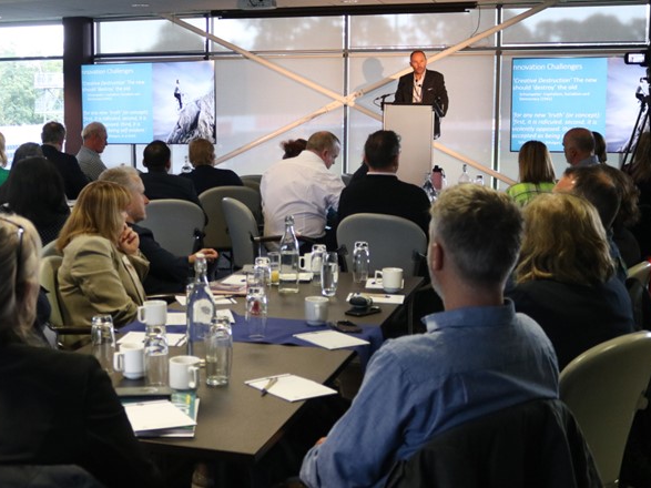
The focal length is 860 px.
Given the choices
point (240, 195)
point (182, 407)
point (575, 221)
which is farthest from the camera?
point (240, 195)

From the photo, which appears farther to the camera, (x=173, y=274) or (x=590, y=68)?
(x=590, y=68)

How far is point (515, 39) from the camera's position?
10.8 metres

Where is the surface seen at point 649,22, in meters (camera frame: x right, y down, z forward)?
(3.90, -2.67, 10.45)

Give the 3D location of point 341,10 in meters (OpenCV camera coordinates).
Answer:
(0.18, -2.77, 10.19)

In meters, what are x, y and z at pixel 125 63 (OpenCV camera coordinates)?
(-2.76, -2.49, 11.78)

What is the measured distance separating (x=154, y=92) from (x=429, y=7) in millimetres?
4026

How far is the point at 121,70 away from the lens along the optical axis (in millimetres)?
11700

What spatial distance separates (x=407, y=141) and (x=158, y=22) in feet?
21.0

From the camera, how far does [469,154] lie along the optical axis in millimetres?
11056

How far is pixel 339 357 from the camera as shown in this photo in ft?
9.30

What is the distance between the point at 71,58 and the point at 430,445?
37.3 feet

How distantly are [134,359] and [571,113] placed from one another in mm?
8862

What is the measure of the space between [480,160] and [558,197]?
8.38 meters

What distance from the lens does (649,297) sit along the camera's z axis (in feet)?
10.8

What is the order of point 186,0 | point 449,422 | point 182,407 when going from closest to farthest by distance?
point 449,422
point 182,407
point 186,0

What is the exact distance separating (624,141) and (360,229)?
6364 mm

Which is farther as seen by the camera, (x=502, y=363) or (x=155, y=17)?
(x=155, y=17)

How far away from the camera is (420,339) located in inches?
69.7

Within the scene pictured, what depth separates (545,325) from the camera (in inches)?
102

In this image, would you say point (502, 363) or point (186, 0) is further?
point (186, 0)

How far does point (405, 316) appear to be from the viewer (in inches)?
196

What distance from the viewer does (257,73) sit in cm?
1155
